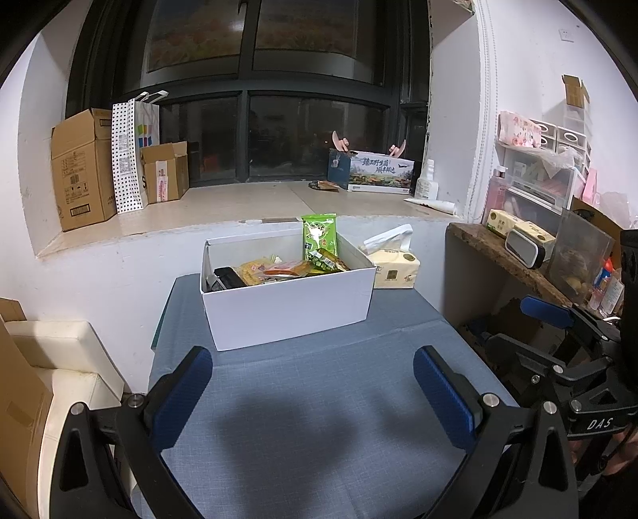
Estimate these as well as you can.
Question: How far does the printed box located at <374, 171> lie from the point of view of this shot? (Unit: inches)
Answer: 35.2 inches

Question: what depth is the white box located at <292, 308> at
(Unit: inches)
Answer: 15.2 inches

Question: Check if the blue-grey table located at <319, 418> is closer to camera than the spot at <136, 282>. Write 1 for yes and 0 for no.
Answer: 1

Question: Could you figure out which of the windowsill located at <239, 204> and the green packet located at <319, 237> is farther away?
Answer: The windowsill

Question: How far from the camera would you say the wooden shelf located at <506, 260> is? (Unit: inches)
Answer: 20.6 inches

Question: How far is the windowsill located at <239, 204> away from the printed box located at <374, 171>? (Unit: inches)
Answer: 21.6 inches

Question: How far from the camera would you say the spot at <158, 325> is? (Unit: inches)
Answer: 24.4 inches

